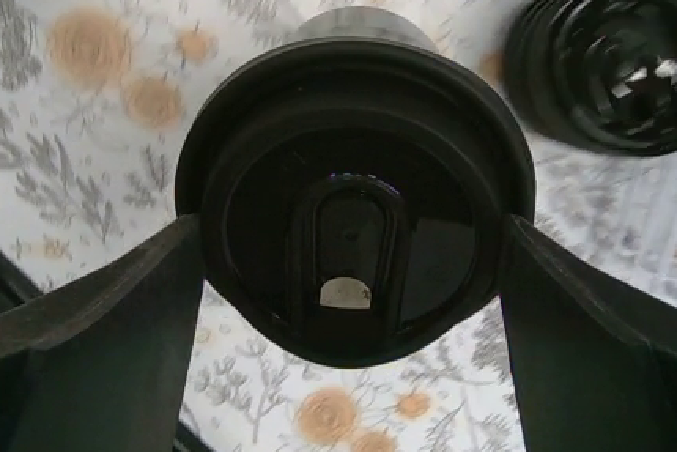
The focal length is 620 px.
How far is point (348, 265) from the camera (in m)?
0.15
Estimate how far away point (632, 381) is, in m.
0.07
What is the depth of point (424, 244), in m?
0.15
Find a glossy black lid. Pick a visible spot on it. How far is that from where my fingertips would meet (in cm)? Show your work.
Where the fingertips would meet: at (352, 228), depth ≈ 14.9 cm
Glossy black lid: at (355, 172), depth ≈ 14.2 cm
Ahead = object depth - fingertip depth = 14.2 - 14.9 = -0.7 cm
Right of the fingertips ≈ 0.1 cm
Down from the fingertips ≈ -1.4 cm
Straight-line distance = sqrt(ahead^2 + right^2 + down^2) = sqrt((-0.7)^2 + 0.1^2 + (-1.4)^2) = 1.6 cm
